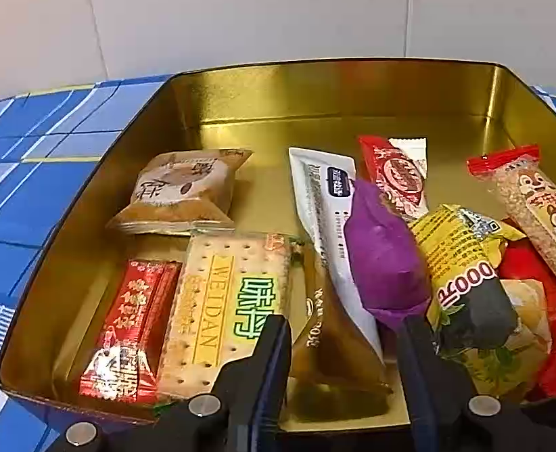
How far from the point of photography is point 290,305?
7.29 inches

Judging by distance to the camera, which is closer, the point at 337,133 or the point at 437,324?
the point at 437,324

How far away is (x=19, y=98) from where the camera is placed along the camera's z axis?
0.507 metres

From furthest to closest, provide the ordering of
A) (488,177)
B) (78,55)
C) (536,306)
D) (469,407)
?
(78,55)
(488,177)
(536,306)
(469,407)

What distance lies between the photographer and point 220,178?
23.1 centimetres

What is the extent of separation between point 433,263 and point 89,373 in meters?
0.155

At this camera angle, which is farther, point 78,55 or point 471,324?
point 78,55

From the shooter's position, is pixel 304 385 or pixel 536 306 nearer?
pixel 536 306

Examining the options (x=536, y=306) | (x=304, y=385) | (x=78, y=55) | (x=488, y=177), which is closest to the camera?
(x=536, y=306)

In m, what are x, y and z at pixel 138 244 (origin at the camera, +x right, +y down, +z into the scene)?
(-0.082, 0.011, 0.235)

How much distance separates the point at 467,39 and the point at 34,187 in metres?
0.452

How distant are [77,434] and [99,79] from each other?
1.760ft

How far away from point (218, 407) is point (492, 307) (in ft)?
0.361

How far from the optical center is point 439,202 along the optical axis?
0.243 meters

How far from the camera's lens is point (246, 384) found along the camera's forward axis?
8.8cm

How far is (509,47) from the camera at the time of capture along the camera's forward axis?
0.377m

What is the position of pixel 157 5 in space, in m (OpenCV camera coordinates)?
(-0.152, -0.254, 0.430)

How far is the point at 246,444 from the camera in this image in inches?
2.84

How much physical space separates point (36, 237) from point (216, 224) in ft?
0.487

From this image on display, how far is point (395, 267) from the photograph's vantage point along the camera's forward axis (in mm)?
154

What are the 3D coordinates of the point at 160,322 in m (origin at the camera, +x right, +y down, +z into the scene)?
(-0.051, 0.041, 0.171)

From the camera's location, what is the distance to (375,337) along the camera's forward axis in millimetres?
164

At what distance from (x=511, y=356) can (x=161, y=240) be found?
18.8cm
